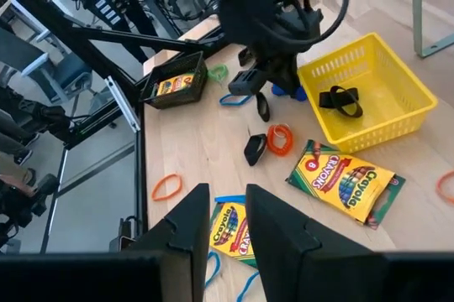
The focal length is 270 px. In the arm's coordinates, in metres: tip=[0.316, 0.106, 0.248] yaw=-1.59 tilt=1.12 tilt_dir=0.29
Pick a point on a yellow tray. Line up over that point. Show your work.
Yellow tray: pixel (363, 66)
Going straight down, the gripper lands at: (351, 298)
Offset right in the image ≈ 0.113 m
Offset up in the image ≈ 0.296 m
Image right, in the arm's axes = (cos(yaw), sin(yaw)) = (cos(-1.59), sin(-1.59)) = (-0.019, -1.000)
Image up, in the arm's axes = (-sin(yaw), cos(yaw)) = (1.000, -0.019)
Move = offset right × image right + offset up × image up = 0.113 × (-0.019, -1.000) + 0.296 × (1.000, -0.019) = (0.294, -0.119) m
New position = tip + move = (0.316, 0.106) + (0.294, -0.119) = (0.610, -0.013) m
Length of the move = √(0.294² + (-0.119)²) = 0.317 m
Lined up before the move (within 0.02 m)? 0.317 ≥ 0.02, so no
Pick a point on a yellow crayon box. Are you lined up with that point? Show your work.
Yellow crayon box: pixel (346, 181)
Going straight down, the gripper lands at: (351, 298)
Offset right in the image ≈ 0.036 m
Offset up in the image ≈ 0.122 m
Image right, in the arm's axes = (cos(yaw), sin(yaw)) = (cos(-1.59), sin(-1.59)) = (-0.019, -1.000)
Image up, in the arm's axes = (-sin(yaw), cos(yaw)) = (1.000, -0.019)
Move = offset right × image right + offset up × image up = 0.036 × (-0.019, -1.000) + 0.122 × (1.000, -0.019) = (0.121, -0.038) m
New position = tip + move = (0.316, 0.106) + (0.121, -0.038) = (0.437, 0.068) m
Length of the move = √(0.121² + (-0.038)²) = 0.127 m
Lined up (within 0.02 m)? 0.127 ≥ 0.02, so no
